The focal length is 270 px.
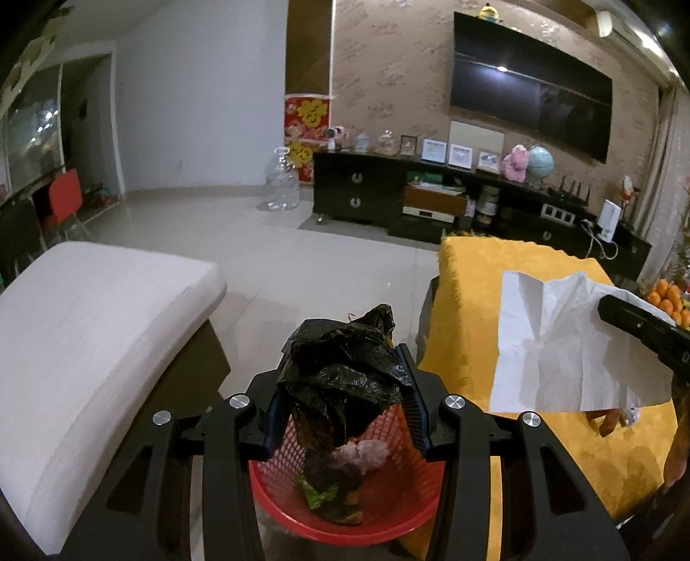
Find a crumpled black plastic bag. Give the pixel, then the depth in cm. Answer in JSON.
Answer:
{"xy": [341, 380], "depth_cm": 8.1}

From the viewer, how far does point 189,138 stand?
181.0cm

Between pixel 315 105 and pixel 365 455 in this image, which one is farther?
pixel 315 105

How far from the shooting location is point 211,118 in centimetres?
167.3

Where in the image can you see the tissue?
(556, 345)

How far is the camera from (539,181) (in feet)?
3.850

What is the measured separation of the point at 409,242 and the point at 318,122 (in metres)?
1.027

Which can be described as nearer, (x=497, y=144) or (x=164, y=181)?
(x=497, y=144)

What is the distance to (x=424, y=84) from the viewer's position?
49.66 inches

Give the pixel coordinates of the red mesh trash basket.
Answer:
[388,514]

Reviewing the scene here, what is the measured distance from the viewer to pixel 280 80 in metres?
1.414

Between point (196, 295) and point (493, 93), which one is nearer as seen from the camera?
point (196, 295)

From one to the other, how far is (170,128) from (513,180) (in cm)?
276.6

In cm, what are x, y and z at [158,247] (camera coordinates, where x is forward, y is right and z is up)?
(135.0, -116.2, 25.1)

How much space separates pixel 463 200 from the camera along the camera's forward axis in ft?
4.253

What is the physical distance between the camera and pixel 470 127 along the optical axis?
1335 mm

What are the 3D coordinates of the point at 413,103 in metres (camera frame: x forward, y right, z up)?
(1.360, 0.428, 1.161)

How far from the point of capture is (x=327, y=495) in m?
0.270

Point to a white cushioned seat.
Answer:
(86, 327)

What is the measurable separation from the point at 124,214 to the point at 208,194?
97.8cm

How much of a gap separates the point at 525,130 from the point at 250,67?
1.971m

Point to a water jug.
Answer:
(283, 185)
